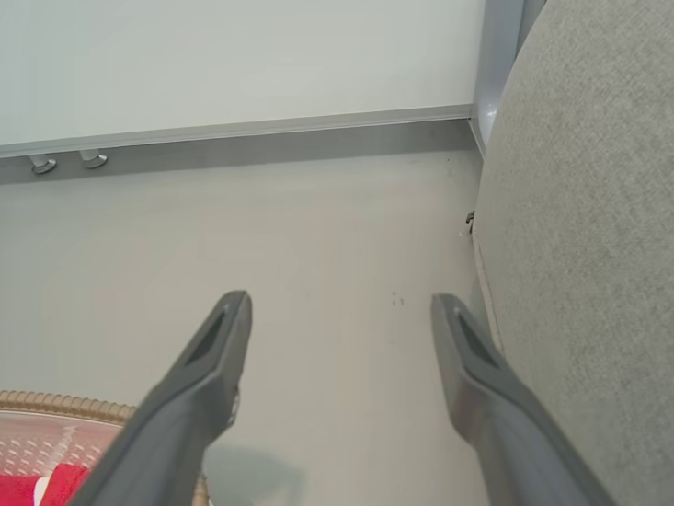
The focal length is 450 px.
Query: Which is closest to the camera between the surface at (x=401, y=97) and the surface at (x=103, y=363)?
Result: The surface at (x=103, y=363)
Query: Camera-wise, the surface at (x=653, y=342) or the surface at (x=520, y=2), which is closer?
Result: The surface at (x=653, y=342)
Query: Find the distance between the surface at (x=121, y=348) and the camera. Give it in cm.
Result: 45.5 centimetres
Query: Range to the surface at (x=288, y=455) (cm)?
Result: 36.5 centimetres
